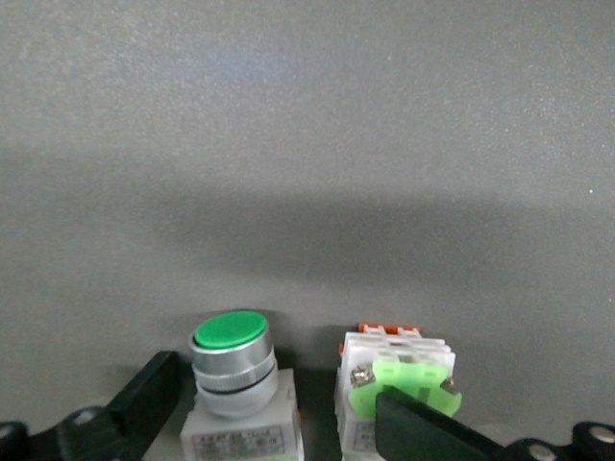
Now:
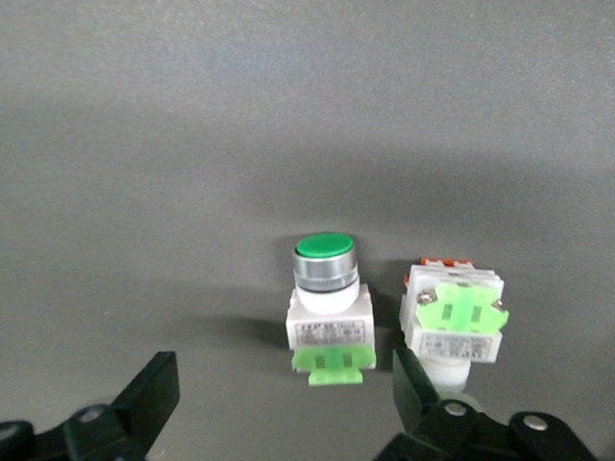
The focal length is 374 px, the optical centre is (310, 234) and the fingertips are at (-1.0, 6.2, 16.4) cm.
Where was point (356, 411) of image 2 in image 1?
out of view
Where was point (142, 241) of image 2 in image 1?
out of view
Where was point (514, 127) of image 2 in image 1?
[449, 180]
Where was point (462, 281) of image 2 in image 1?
[406, 355]
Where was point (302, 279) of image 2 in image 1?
[201, 376]
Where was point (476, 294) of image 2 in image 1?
[421, 372]
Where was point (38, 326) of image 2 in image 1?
out of view
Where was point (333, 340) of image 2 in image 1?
[244, 453]
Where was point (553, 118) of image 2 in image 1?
[490, 170]
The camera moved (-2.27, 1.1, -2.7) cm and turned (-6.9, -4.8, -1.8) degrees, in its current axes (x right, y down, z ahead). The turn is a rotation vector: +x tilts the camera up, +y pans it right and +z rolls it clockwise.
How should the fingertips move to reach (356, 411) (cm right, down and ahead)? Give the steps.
Match in image 1: out of view, so can't triangulate
Depth by eye ≈ 20.6 cm
Right of the camera = (x - centre x) × depth / focal length = (356 - 310) × 20.6 / 374 = 2.5 cm
Down from the camera = (y - centre y) × depth / focal length = (411 - 234) × 20.6 / 374 = 9.7 cm
From the fingertips = (right, down, depth) - fingertips = (2.5, 9.7, 20.6) - (-1.0, 6.2, 16.4) = (3.5, 3.5, 4.2) cm
Would the fingertips close on that exact spot? no
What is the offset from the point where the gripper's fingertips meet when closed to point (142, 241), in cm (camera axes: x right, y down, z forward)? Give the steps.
Match in image 1: out of view, so can't triangulate
Depth by eye ≈ 17.8 cm
Right of the camera = (x - centre x) × depth / focal length = (142 - 310) × 17.8 / 374 = -8.0 cm
Down from the camera = (y - centre y) × depth / focal length = (241 - 234) × 17.8 / 374 = 0.3 cm
From the fingertips = (right, down, depth) - fingertips = (-8.0, 0.3, 17.8) - (-1.0, 6.2, 16.4) = (-7.0, -5.9, 1.4) cm
Would the fingertips close on that exact spot? no
